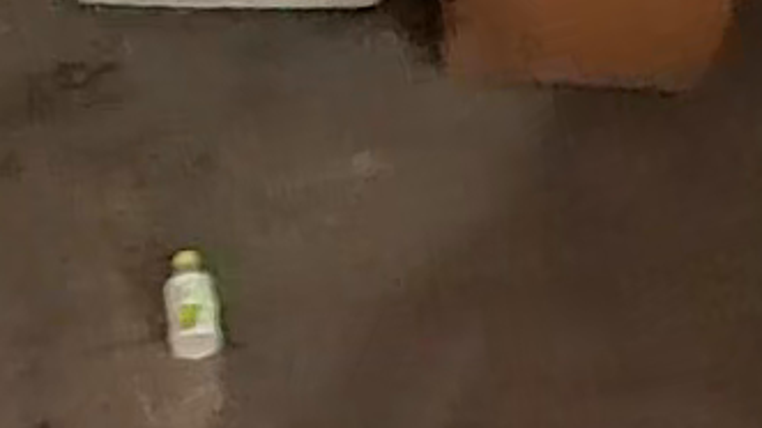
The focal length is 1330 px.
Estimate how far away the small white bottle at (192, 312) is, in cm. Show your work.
Endpoints: (186, 248), (196, 361)
True size ≈ 14.0 cm
Apparent size = sqrt((196 - 186)^2 + (361 - 248)^2) = 113 px
Depth = focal length * true size / apparent size = 1330 * 14.0 / 113 = 164.8 cm
